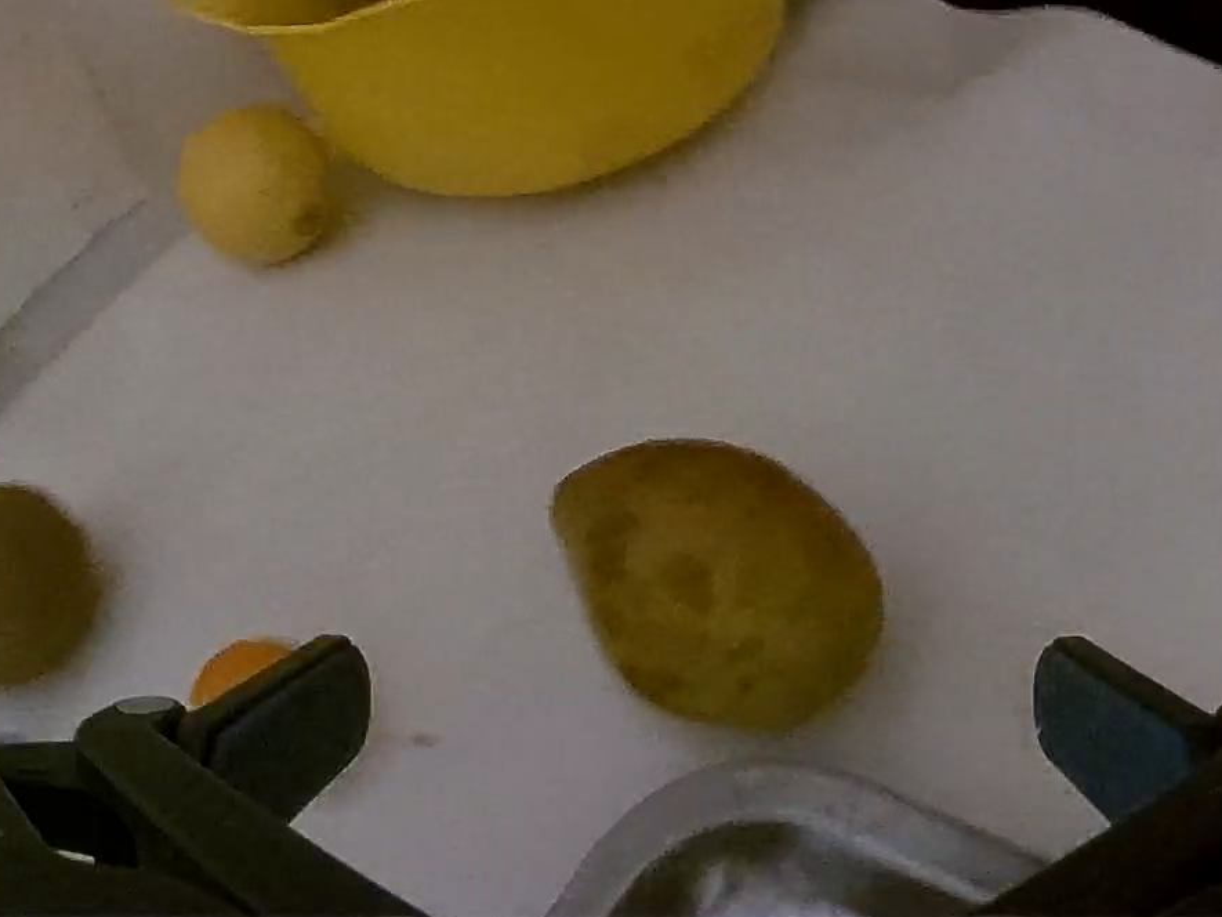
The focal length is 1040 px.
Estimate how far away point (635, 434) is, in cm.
26.1
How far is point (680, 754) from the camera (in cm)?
20.2
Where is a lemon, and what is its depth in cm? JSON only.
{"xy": [256, 171], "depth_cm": 31.2}
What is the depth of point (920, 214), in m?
0.292
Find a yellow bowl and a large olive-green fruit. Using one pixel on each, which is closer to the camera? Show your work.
Yellow bowl: at (500, 84), depth ≈ 27.0 cm
Large olive-green fruit: at (731, 595), depth ≈ 17.3 cm
Depths: 17.3 < 27.0
Closer to the camera: large olive-green fruit
